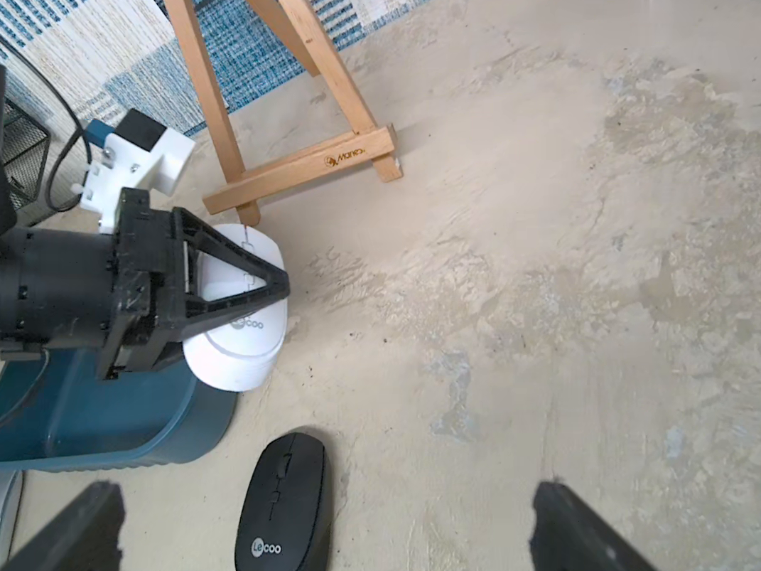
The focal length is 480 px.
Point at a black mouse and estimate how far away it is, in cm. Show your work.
Pixel: (283, 520)
Edges: (238, 522), (330, 530)
Span in pixels = √((330 − 238)² + (530 − 522)²) = 92 px
Physical span ≈ 5.9 cm
Depth = focal length × physical span / span in pixels = 480 × 5.9 / 92 = 30.8 cm
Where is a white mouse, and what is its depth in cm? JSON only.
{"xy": [243, 329], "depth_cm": 29.2}
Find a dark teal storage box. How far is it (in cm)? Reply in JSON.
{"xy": [101, 417], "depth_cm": 45.4}
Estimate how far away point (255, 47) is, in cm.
63.3
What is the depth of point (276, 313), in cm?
31.2
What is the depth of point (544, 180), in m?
0.371
